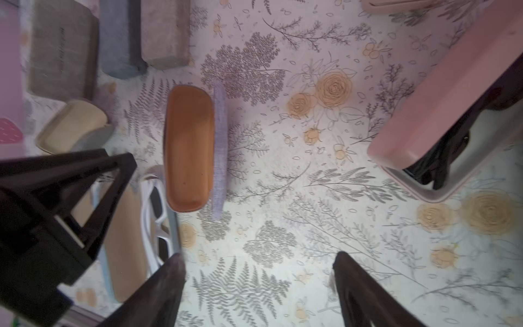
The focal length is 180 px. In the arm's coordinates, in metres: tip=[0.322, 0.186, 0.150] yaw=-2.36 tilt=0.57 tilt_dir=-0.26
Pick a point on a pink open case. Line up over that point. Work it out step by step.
Pink open case: at (453, 113)
Spot straight below the gripper: (295, 206)
Gap right in the picture ~ 0.114 m
Gap up in the picture ~ 0.082 m
Picture right, in the arm's axes = (cos(yaw), sin(yaw)) = (cos(-2.36), sin(-2.36)) = (-0.710, -0.704)
Picture up, in the arm's axes = (-sin(yaw), cos(yaw)) = (0.704, -0.710)
Move = gap right * picture right + gap up * picture up = 0.114 * (-0.710, -0.704) + 0.082 * (0.704, -0.710) = (-0.023, -0.138) m
Target = tip + move = (0.322, 0.186) + (-0.023, -0.138) = (0.299, 0.048) m
Distance to move = sqrt((-0.023)**2 + (-0.138)**2) = 0.140 m
Lined up before moving (within 0.02 m)? 0.140 >= 0.02, so no
